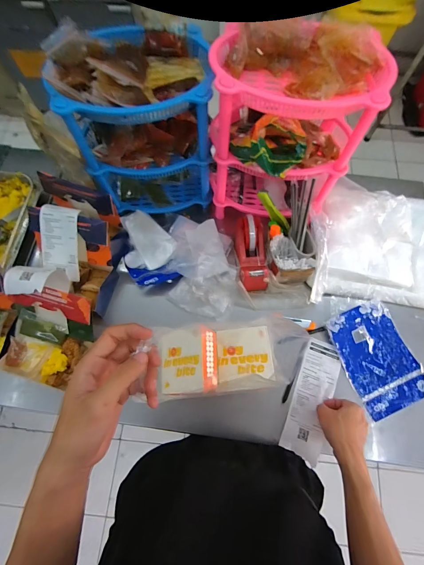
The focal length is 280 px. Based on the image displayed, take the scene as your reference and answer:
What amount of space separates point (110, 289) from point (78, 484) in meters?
0.43

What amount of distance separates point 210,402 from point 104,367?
42.3 cm

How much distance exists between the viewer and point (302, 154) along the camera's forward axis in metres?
0.48

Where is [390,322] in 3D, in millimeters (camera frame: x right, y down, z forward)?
(401, 90, 626)

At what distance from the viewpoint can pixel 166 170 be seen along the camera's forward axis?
0.60 meters

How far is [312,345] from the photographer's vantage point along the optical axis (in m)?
0.62

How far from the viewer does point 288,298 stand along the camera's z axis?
0.65 metres

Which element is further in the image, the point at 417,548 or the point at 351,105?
the point at 417,548

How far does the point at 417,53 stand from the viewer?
1.50 m

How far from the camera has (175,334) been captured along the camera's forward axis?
493 mm

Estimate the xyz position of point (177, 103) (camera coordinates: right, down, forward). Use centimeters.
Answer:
(-5.7, -29.6, 46.0)

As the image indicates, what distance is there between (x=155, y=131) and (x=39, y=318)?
17.49 inches

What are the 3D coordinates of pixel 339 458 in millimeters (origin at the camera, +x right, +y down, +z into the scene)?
(202, 279, 439)

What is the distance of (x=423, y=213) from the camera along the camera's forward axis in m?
0.69

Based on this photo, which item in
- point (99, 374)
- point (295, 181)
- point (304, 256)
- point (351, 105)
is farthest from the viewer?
point (304, 256)

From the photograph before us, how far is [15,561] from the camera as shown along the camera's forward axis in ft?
0.85

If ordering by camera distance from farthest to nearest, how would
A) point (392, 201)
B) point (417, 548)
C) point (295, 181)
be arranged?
point (417, 548) → point (392, 201) → point (295, 181)

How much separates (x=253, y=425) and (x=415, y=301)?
18.19 inches

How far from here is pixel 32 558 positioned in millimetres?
260

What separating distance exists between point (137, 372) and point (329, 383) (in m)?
0.47

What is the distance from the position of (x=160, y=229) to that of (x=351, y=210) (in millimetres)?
452

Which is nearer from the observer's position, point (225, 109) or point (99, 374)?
point (99, 374)

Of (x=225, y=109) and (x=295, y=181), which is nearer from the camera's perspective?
(x=225, y=109)
